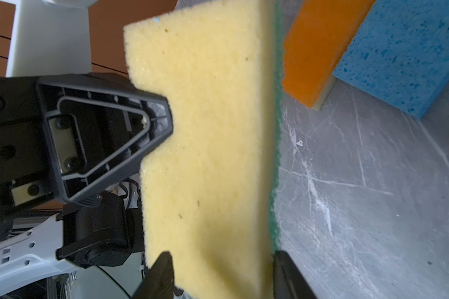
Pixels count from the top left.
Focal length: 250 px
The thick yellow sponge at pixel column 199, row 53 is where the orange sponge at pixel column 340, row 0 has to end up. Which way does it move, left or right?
left

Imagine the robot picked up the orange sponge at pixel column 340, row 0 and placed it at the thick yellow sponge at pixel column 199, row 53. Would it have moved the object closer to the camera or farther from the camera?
closer

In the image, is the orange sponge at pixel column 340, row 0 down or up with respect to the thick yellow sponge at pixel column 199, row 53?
up

